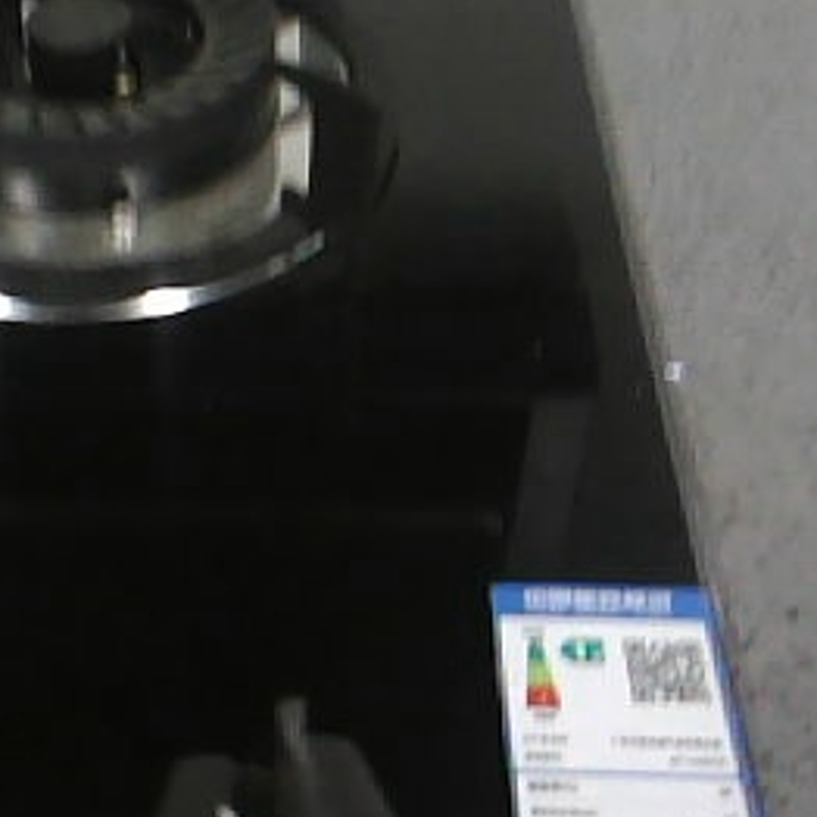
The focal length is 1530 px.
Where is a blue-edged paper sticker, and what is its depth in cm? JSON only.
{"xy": [625, 731], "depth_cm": 30.3}
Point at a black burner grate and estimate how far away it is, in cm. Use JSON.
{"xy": [98, 48], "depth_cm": 41.1}
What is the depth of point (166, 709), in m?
0.309
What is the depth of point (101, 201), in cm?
39.7
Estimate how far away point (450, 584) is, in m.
0.329
